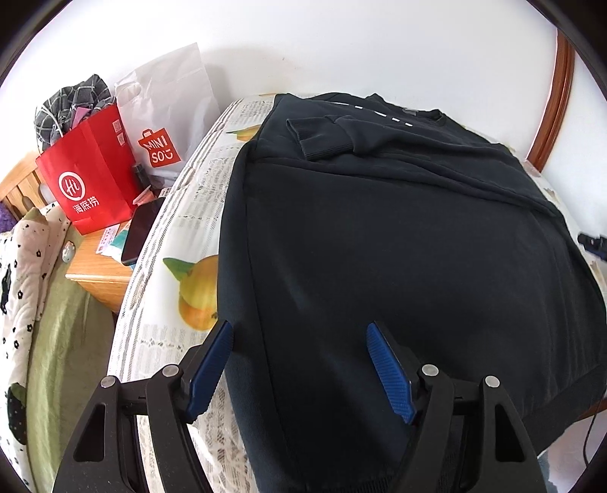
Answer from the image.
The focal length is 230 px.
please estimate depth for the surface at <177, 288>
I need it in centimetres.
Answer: ~14.8 cm
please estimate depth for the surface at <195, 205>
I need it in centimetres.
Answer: ~20.1 cm
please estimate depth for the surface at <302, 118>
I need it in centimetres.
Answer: ~25.1 cm
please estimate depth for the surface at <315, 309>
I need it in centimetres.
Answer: ~13.5 cm
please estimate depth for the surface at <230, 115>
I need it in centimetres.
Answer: ~34.2 cm
